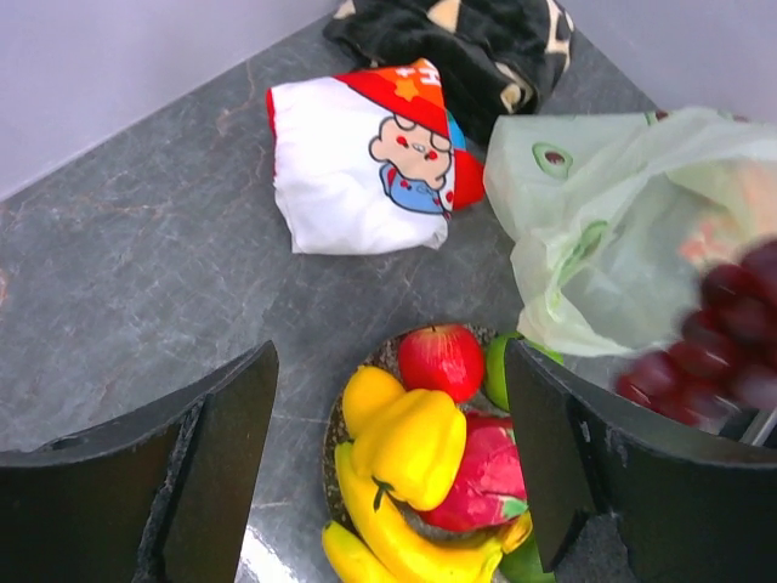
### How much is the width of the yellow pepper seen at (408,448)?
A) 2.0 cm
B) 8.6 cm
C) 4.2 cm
B

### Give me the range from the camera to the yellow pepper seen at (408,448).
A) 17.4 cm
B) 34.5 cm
B

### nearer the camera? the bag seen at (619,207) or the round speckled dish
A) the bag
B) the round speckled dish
A

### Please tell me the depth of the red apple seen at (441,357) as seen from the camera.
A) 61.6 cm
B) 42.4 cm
B

